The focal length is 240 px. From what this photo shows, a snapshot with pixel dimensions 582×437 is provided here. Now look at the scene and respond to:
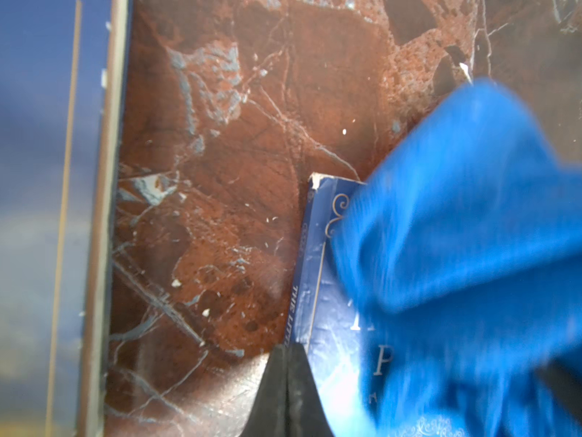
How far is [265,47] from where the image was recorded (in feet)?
0.302

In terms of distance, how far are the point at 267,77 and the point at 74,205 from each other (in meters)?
0.073

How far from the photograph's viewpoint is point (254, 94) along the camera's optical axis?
92 millimetres

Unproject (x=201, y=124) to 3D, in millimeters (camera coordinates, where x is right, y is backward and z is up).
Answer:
(-32, -88, 32)

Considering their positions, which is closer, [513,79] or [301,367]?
[301,367]

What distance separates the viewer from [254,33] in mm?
90

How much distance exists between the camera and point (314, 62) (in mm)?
99

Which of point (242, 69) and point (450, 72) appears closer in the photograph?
point (242, 69)

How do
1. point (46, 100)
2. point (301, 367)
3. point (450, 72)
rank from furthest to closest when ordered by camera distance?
point (450, 72) → point (301, 367) → point (46, 100)

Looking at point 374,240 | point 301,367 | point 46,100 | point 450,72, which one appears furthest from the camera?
point 450,72

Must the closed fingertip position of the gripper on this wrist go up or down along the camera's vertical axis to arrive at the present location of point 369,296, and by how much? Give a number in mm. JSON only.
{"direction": "up", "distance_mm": 19}

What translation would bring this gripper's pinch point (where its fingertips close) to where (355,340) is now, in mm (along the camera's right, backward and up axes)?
(30, -13, -1)

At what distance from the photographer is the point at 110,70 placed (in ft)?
0.193

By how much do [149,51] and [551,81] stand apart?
0.699 feet

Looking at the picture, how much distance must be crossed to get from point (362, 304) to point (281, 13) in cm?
11.4

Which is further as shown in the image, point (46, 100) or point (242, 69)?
point (242, 69)

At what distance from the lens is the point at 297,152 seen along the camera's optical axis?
3.93 inches

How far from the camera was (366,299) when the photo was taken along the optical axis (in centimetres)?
10.5

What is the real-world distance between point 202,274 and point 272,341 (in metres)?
0.041

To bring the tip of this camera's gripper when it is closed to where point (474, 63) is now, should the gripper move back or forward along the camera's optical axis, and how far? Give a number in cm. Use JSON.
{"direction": "forward", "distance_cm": 3.0}

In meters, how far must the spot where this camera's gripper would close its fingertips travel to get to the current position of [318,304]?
0.022

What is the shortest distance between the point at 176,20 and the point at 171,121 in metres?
0.032

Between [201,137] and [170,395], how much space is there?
0.092 m

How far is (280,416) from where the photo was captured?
0.063m

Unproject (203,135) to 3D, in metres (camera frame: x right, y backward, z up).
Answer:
(-0.032, -0.088, 0.028)

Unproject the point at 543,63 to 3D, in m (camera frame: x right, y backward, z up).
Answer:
(0.145, -0.142, 0.084)

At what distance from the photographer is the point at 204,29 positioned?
8.5 cm
